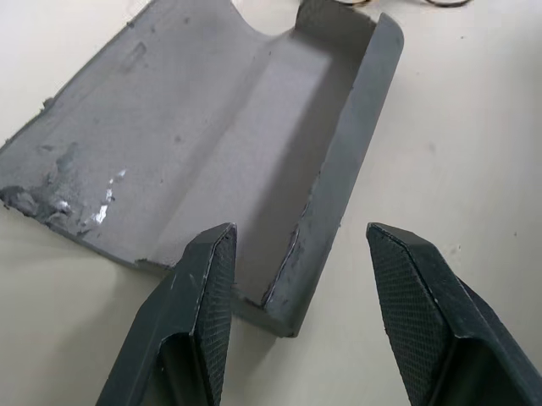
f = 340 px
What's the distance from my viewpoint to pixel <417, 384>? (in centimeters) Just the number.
7.0
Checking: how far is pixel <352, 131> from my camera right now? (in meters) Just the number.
0.131
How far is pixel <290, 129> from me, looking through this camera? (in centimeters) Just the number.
15.9
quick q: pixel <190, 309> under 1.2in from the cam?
No.
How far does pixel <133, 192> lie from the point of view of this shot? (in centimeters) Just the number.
13.4
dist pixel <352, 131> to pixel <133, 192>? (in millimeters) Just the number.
90
